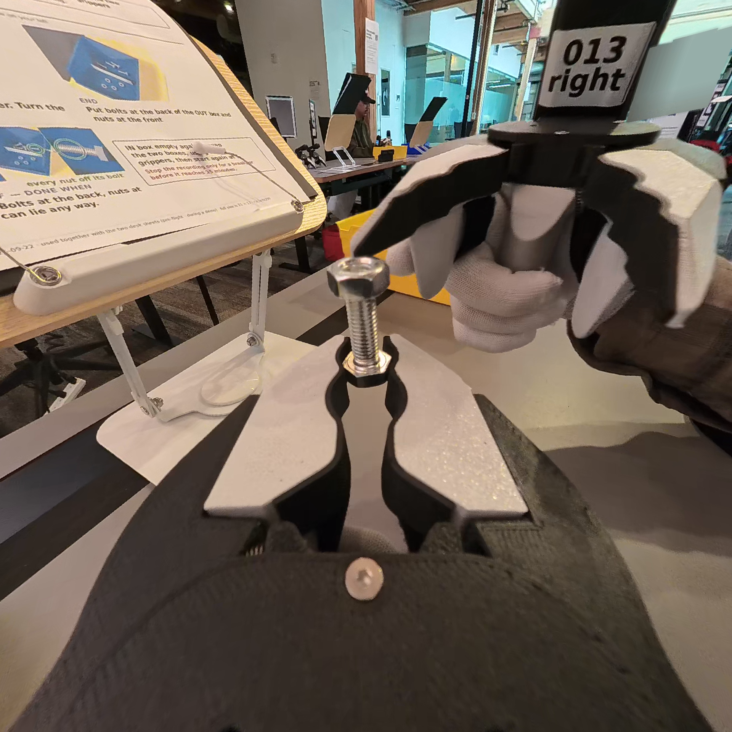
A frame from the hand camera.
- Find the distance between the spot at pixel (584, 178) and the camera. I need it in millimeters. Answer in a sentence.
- In this image, the depth of the spot at pixel (584, 178) is roughly 139 millimeters.
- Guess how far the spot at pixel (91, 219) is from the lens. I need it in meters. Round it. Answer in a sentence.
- The spot at pixel (91, 219) is at a depth of 0.19 meters.
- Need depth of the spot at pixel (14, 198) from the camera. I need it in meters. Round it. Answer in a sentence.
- The z-distance from the camera to the spot at pixel (14, 198) is 0.18 meters.
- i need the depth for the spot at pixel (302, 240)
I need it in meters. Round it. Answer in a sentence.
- The estimated depth of the spot at pixel (302, 240) from the camera is 2.52 meters.
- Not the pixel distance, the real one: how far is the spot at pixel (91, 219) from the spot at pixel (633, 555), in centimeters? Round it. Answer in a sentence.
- Taking depth into account, the spot at pixel (91, 219) and the spot at pixel (633, 555) are 41 centimeters apart.
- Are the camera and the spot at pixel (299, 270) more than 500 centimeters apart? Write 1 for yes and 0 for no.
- 0
